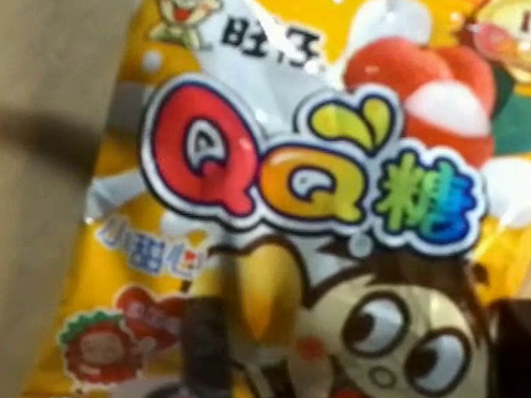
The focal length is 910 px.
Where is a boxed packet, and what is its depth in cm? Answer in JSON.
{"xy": [369, 72], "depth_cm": 14.5}
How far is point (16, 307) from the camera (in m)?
0.174
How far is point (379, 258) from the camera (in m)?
0.148
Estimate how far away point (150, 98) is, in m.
0.150
